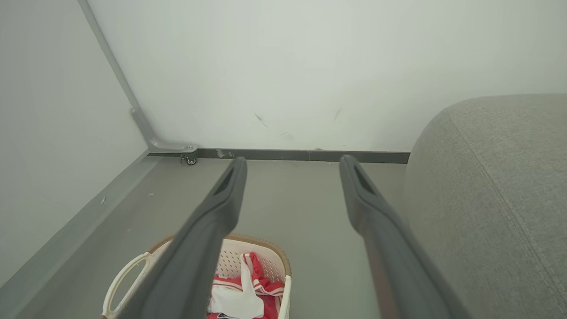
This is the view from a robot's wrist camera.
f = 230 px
Prompt: Between the surface at <296, 269> and the seat @ <500, 186>, which is at greater depth?
Response: surface at <296, 269>

Prompt: Which is further into the scene, the surface at <296, 156> or the surface at <460, 271>?
Response: surface at <296, 156>

Prompt: Which is more close to camera, the surface at <50, 181> or the surface at <89, 214>?
Response: surface at <50, 181>

